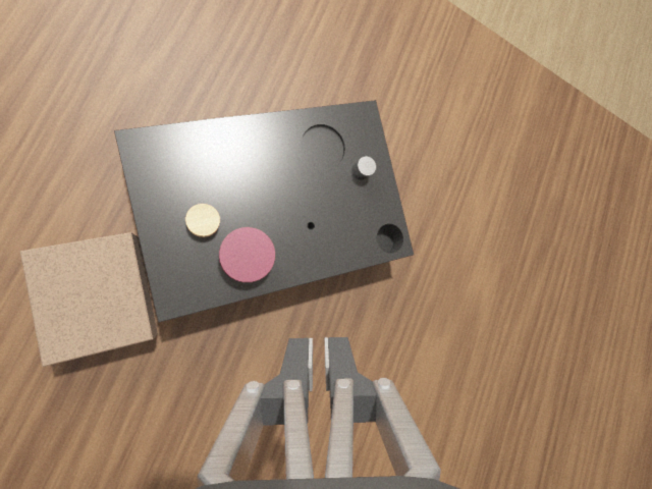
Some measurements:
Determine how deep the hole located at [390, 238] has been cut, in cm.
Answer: 1.9
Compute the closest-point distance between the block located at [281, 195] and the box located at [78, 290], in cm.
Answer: 0.6
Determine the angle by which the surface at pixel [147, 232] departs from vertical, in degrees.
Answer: 90
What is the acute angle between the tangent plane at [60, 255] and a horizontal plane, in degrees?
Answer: 0
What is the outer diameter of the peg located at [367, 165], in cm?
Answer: 1.6
